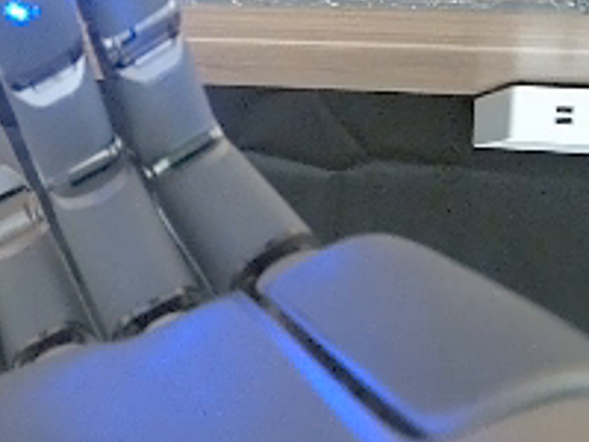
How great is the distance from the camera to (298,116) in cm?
69.2

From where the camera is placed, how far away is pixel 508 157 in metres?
0.728

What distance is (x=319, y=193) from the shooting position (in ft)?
2.282

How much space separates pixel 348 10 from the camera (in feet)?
1.474

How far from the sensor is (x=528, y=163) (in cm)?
73.1

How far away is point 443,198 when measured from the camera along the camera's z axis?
71.8 cm

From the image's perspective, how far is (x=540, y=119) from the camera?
0.661 m

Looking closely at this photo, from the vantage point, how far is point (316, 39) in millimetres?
511
